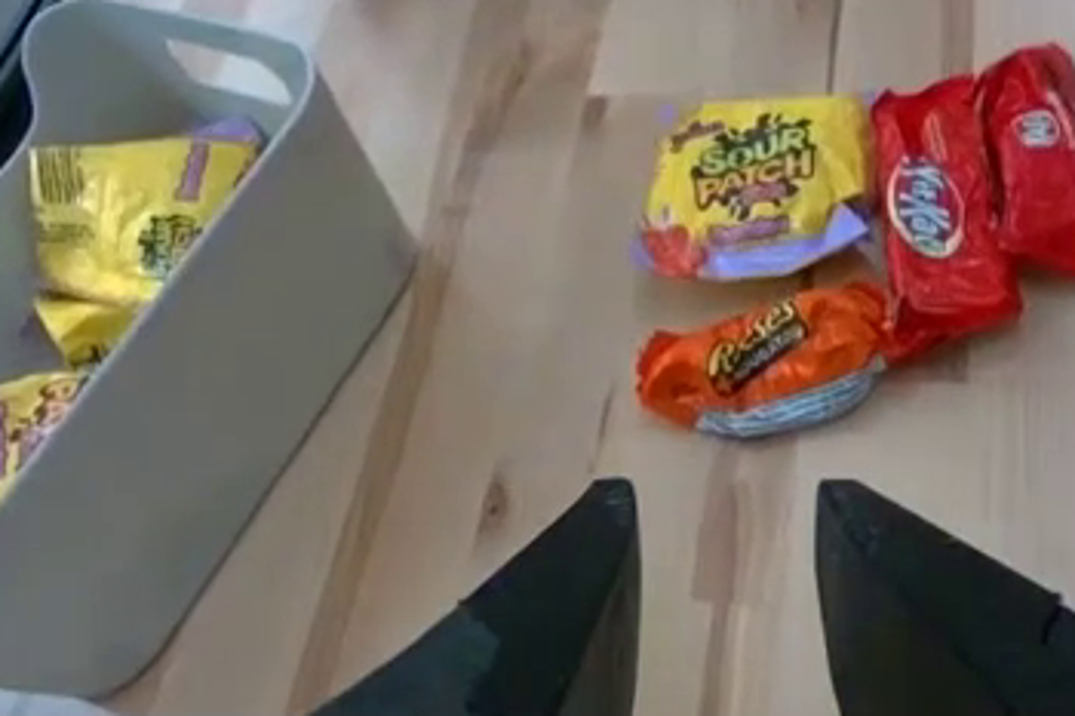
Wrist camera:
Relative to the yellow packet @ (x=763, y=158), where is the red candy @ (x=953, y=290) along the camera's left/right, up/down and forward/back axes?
Right by 4.6 cm, then down by 4.2 cm, then back by 4.0 cm
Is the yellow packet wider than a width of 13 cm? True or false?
False
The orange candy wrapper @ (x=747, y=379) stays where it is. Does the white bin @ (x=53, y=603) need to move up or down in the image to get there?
Up
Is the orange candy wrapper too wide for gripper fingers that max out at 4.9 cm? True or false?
False
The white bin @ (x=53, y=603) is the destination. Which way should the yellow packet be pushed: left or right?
Left
